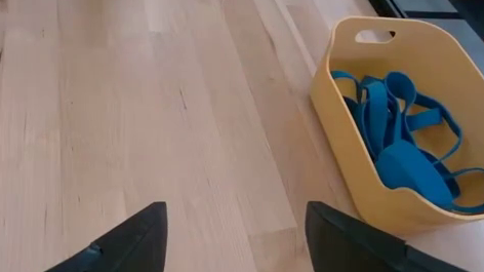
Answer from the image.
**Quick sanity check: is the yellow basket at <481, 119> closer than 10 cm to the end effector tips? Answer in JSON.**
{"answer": false}

